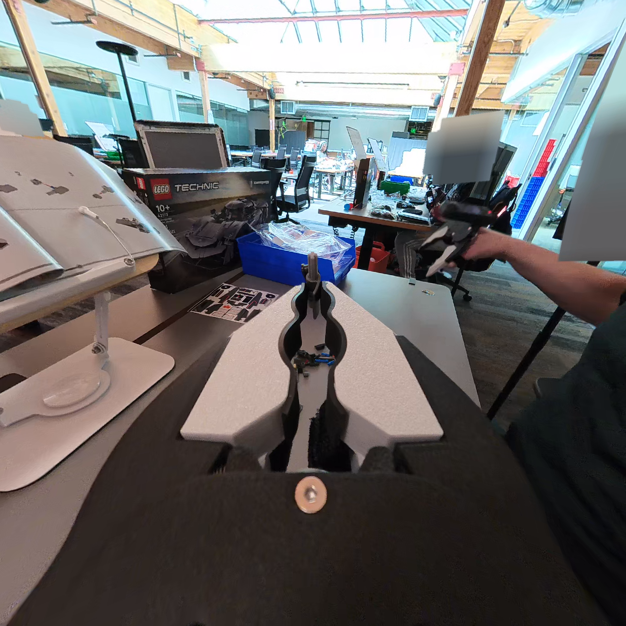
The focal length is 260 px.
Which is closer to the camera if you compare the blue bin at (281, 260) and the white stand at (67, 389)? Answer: It looks like the white stand is nearer.
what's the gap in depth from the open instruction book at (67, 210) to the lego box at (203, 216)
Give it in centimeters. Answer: 30.0 cm, approximately.
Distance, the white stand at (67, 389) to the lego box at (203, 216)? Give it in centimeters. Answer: Straight line: 43.9 cm.
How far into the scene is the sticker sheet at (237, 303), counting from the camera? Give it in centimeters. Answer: About 62.2 cm.
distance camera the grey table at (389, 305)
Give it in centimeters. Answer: Maybe 67.6 cm.
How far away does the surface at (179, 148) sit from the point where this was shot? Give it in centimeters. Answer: I'd estimate 82.7 cm.
